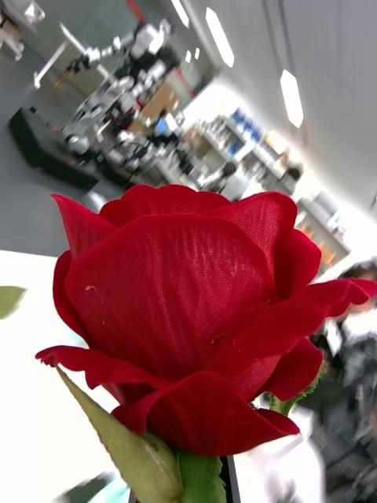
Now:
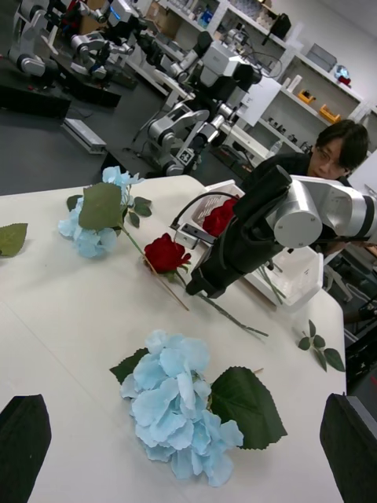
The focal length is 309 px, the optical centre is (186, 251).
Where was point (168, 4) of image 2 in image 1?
[204, 133]
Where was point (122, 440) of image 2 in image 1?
out of view
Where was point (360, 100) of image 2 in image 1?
[349, 251]
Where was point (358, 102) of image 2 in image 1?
[347, 253]
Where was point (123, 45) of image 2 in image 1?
[160, 149]
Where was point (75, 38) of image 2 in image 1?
[121, 134]
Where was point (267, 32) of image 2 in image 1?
[280, 176]
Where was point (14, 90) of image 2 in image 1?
[53, 158]
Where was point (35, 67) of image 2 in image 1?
[79, 146]
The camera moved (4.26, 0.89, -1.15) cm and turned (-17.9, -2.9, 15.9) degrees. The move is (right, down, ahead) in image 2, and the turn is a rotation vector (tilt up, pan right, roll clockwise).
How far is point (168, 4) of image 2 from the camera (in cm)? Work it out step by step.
In image 1: (204, 133)
Lens distortion: too large to triangulate
Depth ≈ 546.1 cm
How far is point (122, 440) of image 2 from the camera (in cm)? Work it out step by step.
In image 1: out of view, so can't triangulate
Depth ≈ 33.9 cm
